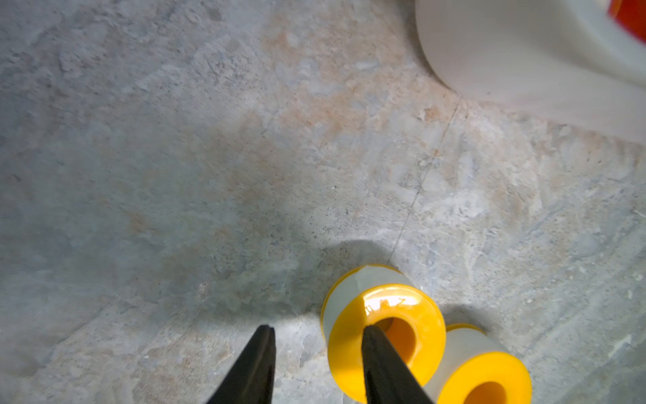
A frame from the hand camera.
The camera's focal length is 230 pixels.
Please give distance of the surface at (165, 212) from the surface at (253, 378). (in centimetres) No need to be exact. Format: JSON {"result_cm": 8}
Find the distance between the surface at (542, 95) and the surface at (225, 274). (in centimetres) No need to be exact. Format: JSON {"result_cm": 16}
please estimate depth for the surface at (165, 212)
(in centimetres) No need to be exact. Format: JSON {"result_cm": 11}
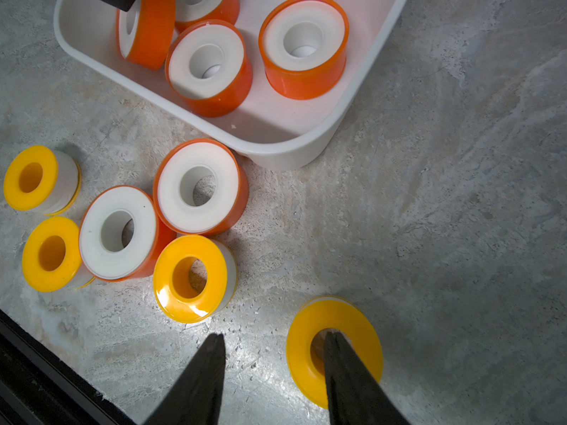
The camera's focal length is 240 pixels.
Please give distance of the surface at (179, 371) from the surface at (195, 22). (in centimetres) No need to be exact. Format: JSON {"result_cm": 27}
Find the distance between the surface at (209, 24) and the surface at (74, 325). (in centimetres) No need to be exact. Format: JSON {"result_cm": 27}
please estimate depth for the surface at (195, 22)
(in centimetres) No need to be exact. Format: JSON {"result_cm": 20}
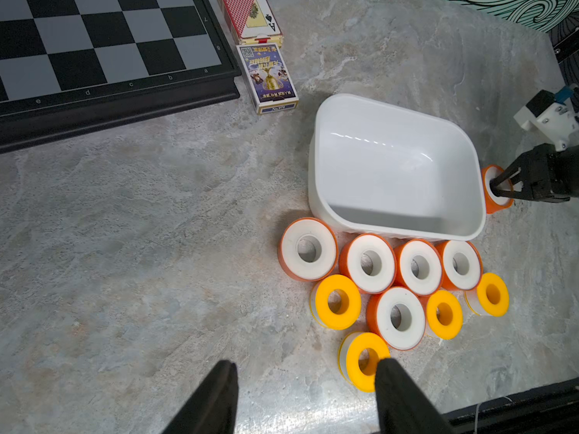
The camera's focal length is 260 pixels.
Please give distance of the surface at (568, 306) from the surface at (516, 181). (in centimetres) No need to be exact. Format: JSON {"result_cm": 23}
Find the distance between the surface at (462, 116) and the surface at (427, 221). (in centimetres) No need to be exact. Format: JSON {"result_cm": 23}
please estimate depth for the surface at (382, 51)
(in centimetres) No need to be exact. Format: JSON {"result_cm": 46}
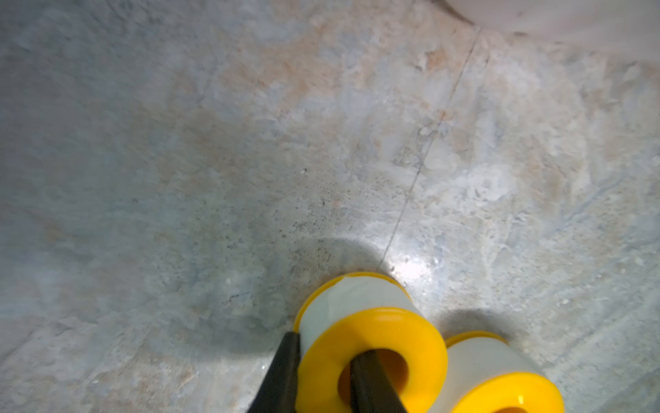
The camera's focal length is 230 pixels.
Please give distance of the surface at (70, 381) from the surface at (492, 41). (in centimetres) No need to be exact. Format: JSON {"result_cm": 22}
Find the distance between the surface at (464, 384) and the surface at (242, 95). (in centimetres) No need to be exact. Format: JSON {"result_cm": 14}
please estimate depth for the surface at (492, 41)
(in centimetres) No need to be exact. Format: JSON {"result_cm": 9}
